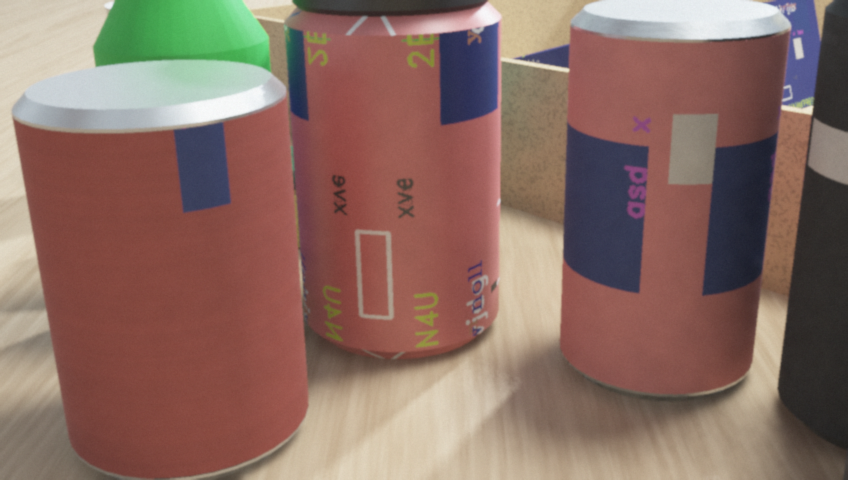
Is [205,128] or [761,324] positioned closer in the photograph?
[205,128]

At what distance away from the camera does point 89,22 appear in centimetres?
116.6

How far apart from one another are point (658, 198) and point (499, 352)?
92mm

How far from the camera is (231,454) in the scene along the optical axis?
27.5cm

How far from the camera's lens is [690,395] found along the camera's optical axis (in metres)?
0.31

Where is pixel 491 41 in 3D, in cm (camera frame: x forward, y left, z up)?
(31.9, -2.2, 6.6)

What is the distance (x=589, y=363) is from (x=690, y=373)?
33mm

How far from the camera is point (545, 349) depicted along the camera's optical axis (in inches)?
13.81

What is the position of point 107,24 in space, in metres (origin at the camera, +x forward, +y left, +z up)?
(0.339, 0.111, 0.076)

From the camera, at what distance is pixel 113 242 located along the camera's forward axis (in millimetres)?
246

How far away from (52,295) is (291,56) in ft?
0.37

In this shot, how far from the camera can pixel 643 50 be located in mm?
274

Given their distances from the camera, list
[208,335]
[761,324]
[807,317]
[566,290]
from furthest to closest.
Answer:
[761,324] → [566,290] → [807,317] → [208,335]

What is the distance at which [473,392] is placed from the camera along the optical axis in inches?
12.71

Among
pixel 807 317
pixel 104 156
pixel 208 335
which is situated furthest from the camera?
pixel 807 317

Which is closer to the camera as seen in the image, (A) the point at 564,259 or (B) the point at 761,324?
(A) the point at 564,259

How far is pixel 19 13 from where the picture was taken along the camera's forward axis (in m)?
1.26

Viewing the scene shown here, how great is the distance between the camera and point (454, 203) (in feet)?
1.06

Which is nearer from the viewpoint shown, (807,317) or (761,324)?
(807,317)

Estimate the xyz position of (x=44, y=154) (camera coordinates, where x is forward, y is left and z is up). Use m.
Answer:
(0.244, 0.096, 0.022)

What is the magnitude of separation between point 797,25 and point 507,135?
0.20 metres

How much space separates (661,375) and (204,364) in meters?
0.14
